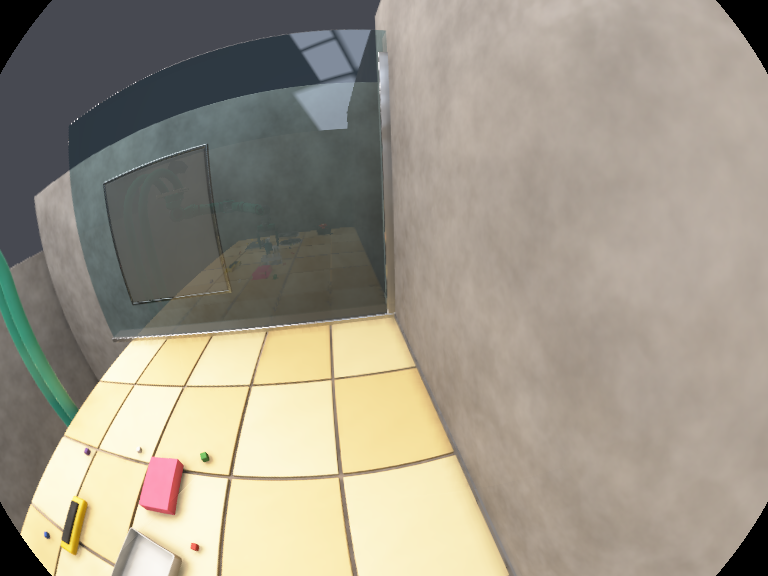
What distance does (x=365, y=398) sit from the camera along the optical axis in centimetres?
65.1

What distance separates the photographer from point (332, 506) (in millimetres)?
378

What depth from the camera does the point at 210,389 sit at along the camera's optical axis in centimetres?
64.6

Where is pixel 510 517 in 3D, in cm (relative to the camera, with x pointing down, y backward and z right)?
(35.1, -26.4, 19.4)

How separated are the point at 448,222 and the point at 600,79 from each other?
0.346m

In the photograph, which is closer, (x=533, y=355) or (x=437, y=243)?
(x=533, y=355)

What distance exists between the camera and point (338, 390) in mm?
678

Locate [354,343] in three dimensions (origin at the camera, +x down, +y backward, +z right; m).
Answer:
(0.187, -0.876, -0.099)

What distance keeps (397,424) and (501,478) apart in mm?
305

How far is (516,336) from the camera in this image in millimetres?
285

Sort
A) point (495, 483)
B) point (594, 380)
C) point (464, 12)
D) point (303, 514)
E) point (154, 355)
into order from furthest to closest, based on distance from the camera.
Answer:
point (154, 355) > point (303, 514) > point (495, 483) > point (464, 12) > point (594, 380)

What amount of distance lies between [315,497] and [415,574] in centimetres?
24.3

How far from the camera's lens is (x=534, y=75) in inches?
6.67

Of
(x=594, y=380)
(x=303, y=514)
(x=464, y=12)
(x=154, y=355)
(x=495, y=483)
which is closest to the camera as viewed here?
(x=594, y=380)

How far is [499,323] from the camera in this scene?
32.1cm

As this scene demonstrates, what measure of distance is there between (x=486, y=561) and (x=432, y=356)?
475mm

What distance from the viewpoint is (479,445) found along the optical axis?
1.259ft

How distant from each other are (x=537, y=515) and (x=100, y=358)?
2.822 meters

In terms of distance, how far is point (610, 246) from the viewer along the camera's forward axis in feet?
0.480

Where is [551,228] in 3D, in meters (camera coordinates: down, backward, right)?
(-0.056, -0.210, 0.157)

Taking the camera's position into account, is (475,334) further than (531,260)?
Yes

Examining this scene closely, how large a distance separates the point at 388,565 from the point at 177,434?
0.597 metres

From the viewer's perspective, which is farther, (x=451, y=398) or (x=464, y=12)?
(x=451, y=398)
